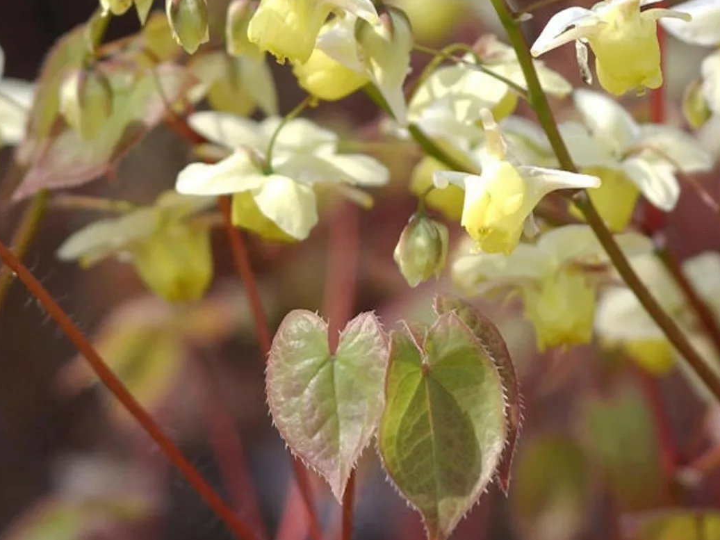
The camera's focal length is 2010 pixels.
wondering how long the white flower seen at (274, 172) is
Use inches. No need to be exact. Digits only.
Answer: 1
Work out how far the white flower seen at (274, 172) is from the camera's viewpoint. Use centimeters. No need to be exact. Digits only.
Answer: 24
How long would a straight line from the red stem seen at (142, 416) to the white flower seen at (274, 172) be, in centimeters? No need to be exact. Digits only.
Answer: 3
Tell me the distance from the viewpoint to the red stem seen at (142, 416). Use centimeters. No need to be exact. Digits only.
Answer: 23
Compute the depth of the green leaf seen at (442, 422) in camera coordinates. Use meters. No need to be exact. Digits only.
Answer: 0.21
